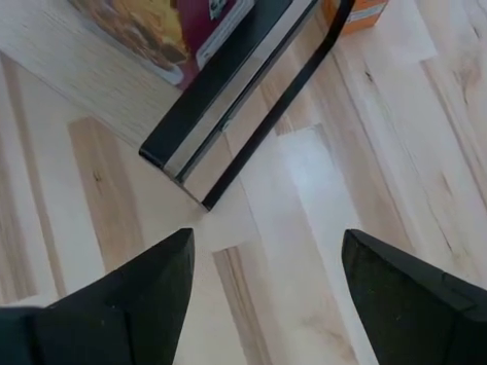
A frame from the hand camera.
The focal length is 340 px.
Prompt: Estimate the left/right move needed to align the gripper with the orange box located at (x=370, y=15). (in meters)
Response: right: 0.108 meters

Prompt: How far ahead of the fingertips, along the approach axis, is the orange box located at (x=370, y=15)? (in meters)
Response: 0.244 meters

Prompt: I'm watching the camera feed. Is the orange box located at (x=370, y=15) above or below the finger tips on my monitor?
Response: above

